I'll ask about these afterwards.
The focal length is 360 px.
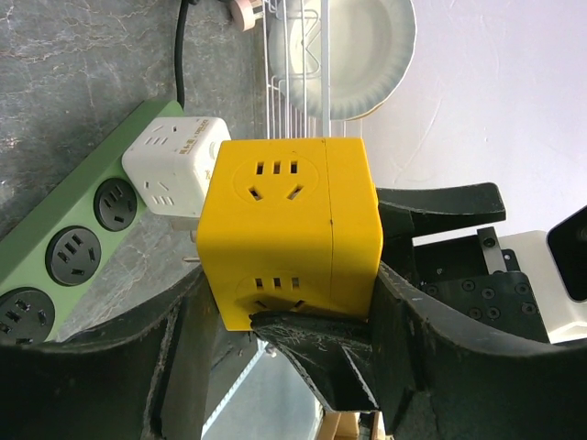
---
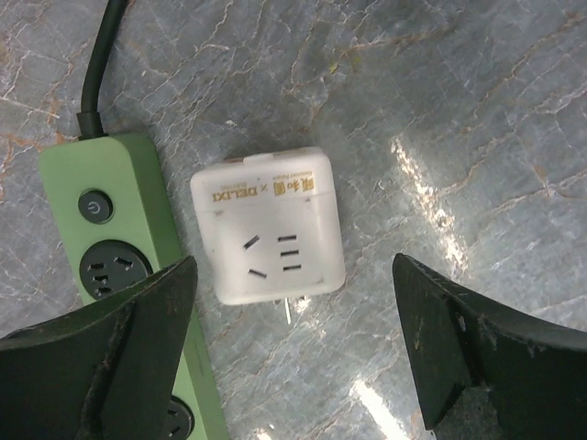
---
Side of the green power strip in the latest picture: left.
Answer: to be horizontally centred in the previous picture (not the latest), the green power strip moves right.
